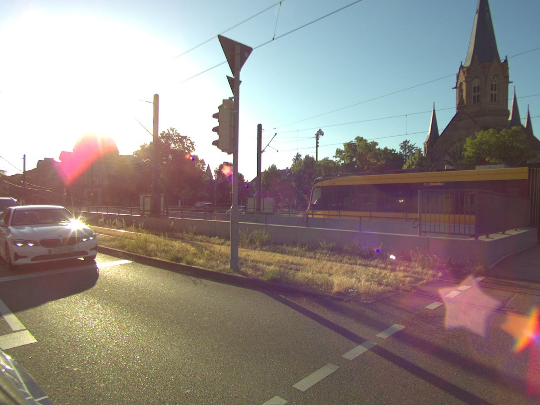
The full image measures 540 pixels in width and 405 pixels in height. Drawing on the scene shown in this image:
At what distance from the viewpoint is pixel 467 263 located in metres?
7.55

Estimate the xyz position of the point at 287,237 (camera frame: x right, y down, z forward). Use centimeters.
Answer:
(59, 116, 1153)

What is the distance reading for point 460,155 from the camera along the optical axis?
62.0 m

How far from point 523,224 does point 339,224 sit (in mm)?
9123

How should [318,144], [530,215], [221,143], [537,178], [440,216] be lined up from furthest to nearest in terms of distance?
[318,144] > [440,216] > [537,178] > [530,215] > [221,143]

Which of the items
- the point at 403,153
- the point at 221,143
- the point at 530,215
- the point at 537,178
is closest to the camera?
the point at 221,143

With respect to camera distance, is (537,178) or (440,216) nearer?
(537,178)

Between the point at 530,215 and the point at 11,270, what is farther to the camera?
the point at 530,215

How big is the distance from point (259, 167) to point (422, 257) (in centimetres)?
1740

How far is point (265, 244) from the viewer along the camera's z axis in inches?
452

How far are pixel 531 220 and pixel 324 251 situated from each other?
948 centimetres

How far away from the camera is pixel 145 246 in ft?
32.5

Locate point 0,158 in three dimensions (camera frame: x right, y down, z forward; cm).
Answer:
(-3350, -539, 4315)

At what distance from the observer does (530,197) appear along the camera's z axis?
14058mm

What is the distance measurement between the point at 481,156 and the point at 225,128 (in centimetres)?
5975

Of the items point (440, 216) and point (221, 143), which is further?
point (440, 216)

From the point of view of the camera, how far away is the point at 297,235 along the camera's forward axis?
11.2 meters

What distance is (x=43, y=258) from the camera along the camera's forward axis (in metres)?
7.84

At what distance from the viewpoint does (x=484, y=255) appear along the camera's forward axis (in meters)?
7.33

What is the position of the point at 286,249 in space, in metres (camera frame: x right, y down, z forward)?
(0.52, 1.41, 10.30)

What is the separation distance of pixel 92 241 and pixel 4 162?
45.4 m

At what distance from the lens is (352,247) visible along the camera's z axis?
9276 millimetres

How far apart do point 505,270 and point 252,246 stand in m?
7.12
